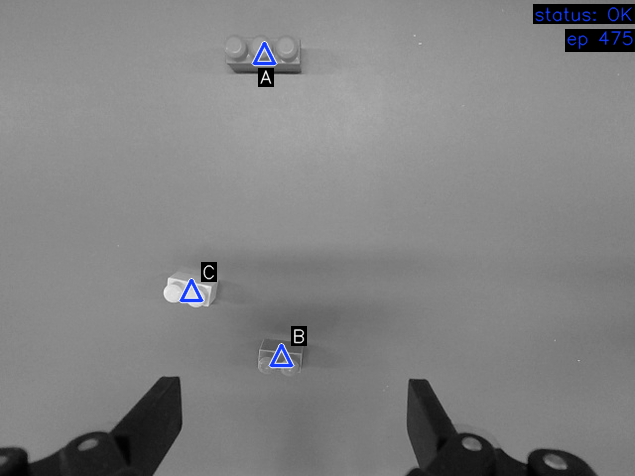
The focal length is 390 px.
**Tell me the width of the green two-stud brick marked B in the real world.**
approx. 6.3 cm

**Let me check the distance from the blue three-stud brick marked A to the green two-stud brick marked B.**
approx. 40.0 cm

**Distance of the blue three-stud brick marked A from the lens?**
approx. 46.5 cm

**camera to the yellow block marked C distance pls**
approx. 52.1 cm

